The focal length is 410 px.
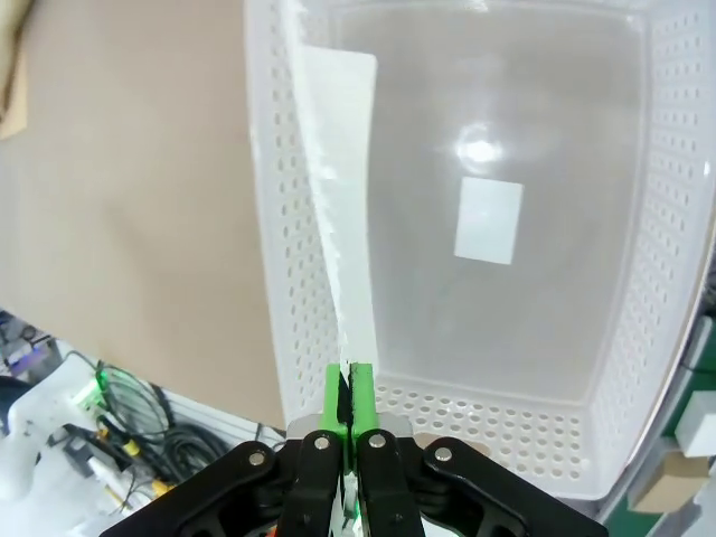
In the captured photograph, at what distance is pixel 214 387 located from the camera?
1.311 ft

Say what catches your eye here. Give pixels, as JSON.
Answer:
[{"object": "sheet", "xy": [341, 223]}]

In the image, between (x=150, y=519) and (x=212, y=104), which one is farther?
(x=212, y=104)

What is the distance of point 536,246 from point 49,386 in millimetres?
979

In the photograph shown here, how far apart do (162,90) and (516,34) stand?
26.7 cm

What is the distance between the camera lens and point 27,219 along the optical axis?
0.45 meters

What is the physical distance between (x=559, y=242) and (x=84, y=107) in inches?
17.42

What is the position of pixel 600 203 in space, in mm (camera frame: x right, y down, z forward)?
(138, -43, 201)

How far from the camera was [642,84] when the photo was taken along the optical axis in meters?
0.16

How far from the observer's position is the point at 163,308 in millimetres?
382

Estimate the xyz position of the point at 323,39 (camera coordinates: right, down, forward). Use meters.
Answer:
(-0.021, -0.143, 0.214)

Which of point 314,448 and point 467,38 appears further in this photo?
point 467,38

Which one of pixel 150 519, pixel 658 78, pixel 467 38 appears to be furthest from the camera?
pixel 467 38

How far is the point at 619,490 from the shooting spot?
1.03 m

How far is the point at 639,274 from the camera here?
192 mm

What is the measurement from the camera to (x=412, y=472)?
96 mm

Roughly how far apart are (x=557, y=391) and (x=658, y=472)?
1018mm

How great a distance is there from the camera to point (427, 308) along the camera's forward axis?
0.27m
